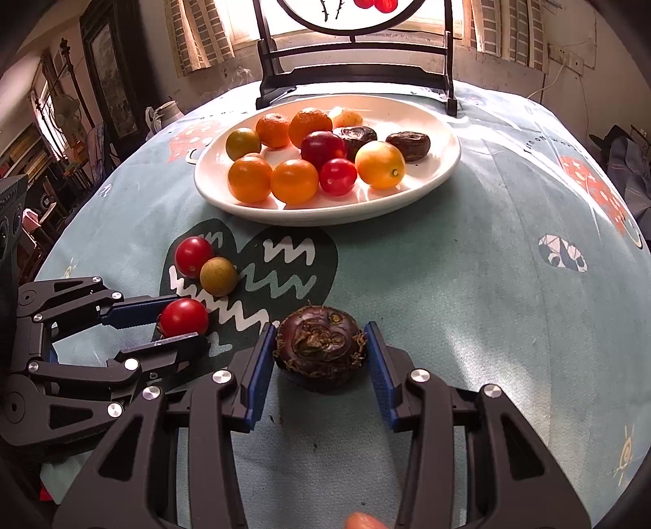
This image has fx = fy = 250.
distance camera the spot at (301, 187)
Round it. -> 17 cm
The spot at (301, 187) from the spot at (121, 280), distance? Round it. -> 19 cm
How far are the spot at (508, 234) and the spot at (368, 468) from each other? Round it. -> 17 cm
What depth does the camera see the spot at (508, 234) at? Round it. -> 14 cm
Can you tell me which is farther away, the spot at (261, 462) or the spot at (121, 280)? -> the spot at (121, 280)
How far off is the spot at (133, 151) from whoever took this picture? Round it. -> 122 cm
How much extra distance from the camera does the spot at (340, 291) have compared with the spot at (368, 468)? Round it. -> 6 cm
